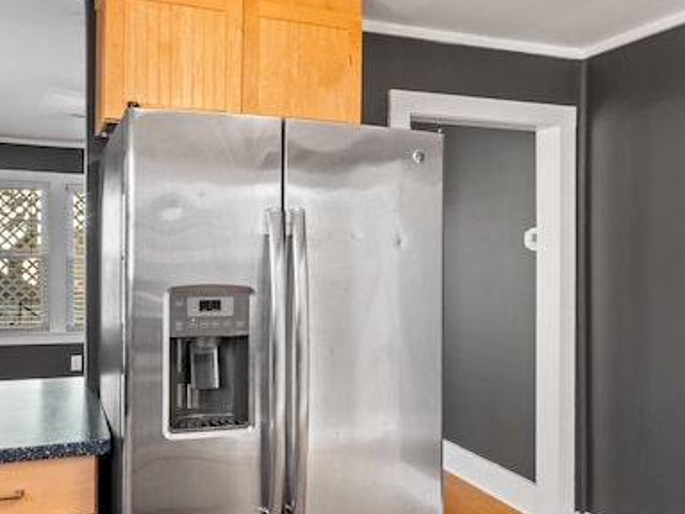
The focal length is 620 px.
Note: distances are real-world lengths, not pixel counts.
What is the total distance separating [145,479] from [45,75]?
249 cm

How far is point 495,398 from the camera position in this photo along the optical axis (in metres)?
3.74

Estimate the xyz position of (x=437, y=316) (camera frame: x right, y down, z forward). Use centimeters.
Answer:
(27, 17, 184)

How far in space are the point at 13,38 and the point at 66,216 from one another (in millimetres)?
2814

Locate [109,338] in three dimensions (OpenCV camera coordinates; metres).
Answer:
(-0.68, 0.24, 1.74)

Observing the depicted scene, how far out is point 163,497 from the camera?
59.2 inches

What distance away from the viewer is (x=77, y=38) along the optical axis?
2615 millimetres

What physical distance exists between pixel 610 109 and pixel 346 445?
2066mm

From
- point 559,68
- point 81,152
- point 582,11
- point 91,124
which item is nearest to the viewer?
point 91,124

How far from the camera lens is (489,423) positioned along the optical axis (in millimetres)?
3760

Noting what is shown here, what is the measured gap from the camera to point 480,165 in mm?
3846

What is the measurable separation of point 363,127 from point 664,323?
1702 millimetres

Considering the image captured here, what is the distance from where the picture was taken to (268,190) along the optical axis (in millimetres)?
1613

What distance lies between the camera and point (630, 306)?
286cm

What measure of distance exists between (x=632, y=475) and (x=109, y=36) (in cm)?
273

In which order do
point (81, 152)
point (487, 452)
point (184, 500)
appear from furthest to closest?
point (81, 152)
point (487, 452)
point (184, 500)

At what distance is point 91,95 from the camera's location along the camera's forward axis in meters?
2.11

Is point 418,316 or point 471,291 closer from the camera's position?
point 418,316

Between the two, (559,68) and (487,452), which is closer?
(559,68)

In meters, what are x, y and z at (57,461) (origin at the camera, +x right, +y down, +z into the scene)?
(-0.75, 0.54, 1.55)

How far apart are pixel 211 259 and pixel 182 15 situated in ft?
2.83

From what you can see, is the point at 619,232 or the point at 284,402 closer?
the point at 284,402

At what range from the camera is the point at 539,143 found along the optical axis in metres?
3.10
